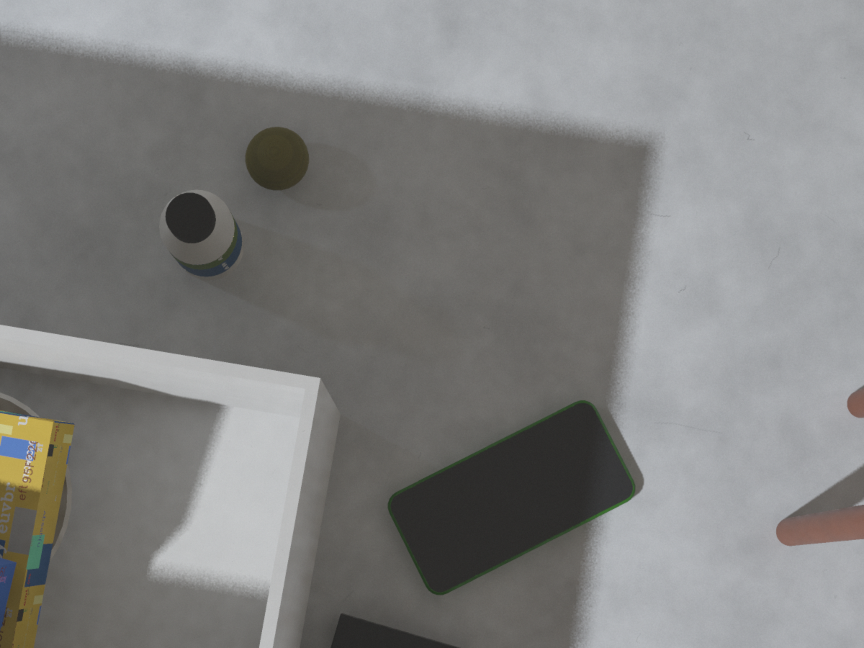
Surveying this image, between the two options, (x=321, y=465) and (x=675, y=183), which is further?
(x=675, y=183)

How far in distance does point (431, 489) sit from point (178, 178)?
274 mm

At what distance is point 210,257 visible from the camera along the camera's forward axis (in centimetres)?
116.5

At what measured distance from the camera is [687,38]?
4.133ft

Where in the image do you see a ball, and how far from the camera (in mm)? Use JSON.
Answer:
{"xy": [276, 158], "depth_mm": 1205}

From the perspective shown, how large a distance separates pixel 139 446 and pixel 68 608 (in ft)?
0.379

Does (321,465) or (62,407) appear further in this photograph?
(62,407)

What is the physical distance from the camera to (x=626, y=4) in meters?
1.263

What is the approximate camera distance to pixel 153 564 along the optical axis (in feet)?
3.960

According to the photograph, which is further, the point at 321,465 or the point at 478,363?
the point at 478,363

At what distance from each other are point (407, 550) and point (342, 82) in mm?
323

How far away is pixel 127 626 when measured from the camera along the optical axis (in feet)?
3.942

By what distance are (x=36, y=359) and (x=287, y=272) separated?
0.652 ft

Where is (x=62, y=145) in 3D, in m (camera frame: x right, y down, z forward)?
(-0.253, -0.122, 1.250)

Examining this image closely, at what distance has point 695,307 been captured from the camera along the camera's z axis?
123.3cm

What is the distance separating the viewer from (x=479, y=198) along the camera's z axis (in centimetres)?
124.4

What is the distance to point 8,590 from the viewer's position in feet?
3.618

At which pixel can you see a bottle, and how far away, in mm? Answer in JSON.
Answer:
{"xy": [201, 235], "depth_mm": 1136}

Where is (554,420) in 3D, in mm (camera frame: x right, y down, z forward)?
(82, 64, 1215)
